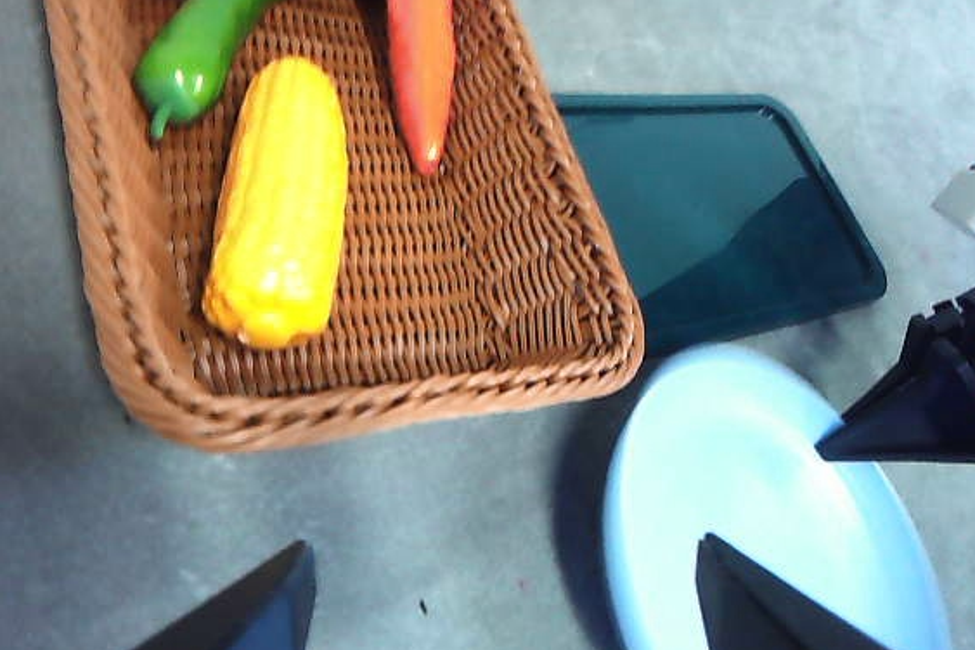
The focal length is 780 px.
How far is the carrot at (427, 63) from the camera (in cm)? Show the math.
Physical span ≈ 3.1 cm
Opposite edges: (390, 65), (456, 63)
Span in pixels = √((456 − 390)² + (65 − 63)²) = 66 px
Distance = focal length × physical span ÷ span in pixels = 780 × 3.1 ÷ 66 = 36.6 cm
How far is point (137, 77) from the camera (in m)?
0.309
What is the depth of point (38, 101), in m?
0.321
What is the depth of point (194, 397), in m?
0.225
